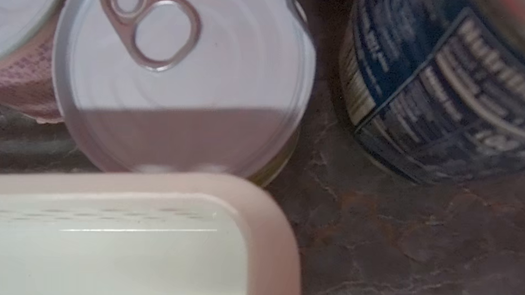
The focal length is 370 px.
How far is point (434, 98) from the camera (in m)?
0.088
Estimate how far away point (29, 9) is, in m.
0.112
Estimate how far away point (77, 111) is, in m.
0.108
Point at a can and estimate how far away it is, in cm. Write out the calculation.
Position in the image: (183, 54)
Opposite edges: (56, 39), (315, 61)
Span in the image = √((315 - 56)² + (61 - 39)²) = 260 px
Physical span ≈ 7.5 cm
Depth = focal length × physical span / span in the image = 370 × 7.5 / 260 = 10.7 cm
